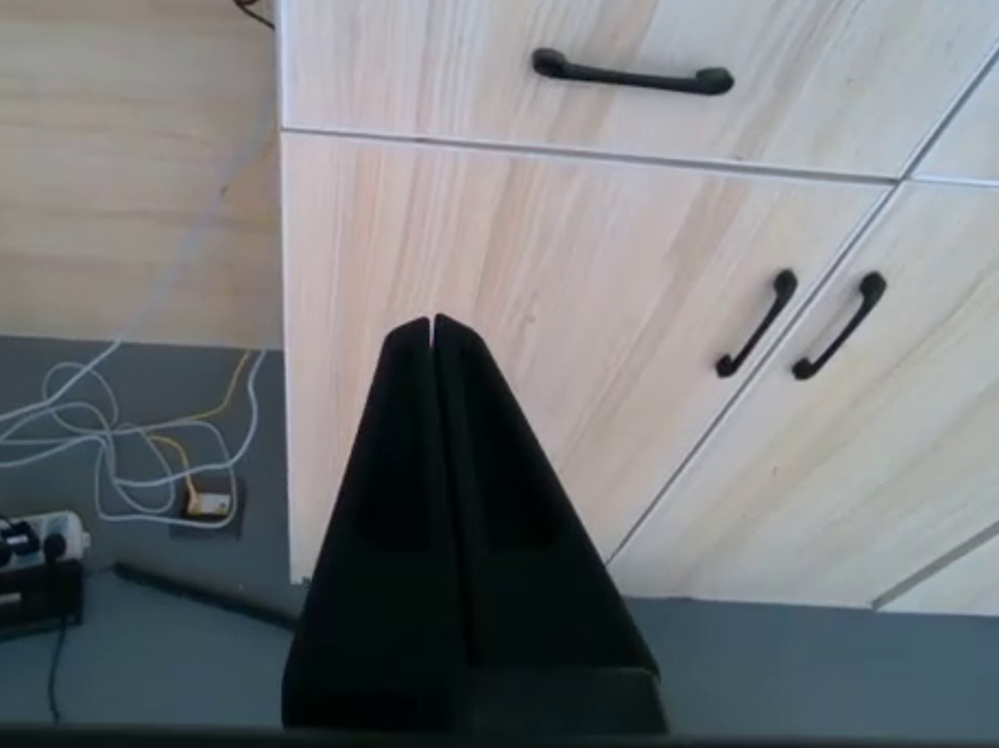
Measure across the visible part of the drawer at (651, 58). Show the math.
Actual size: about 41.4 cm
Edges: (283, 29), (967, 84)
Size in the image = sqrt((967 - 283)^2 + (84 - 29)^2) = 686 px
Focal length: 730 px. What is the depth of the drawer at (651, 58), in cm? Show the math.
Distance = focal length * actual size / size in the image = 730 * 41.4 / 686 = 44.1 cm
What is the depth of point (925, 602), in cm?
113.5
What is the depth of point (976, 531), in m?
0.936
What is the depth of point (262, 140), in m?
1.016
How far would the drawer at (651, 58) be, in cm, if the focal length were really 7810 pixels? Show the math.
Distance = focal length * actual size / size in the image = 7810 * 41.4 / 686 = 471.3 cm
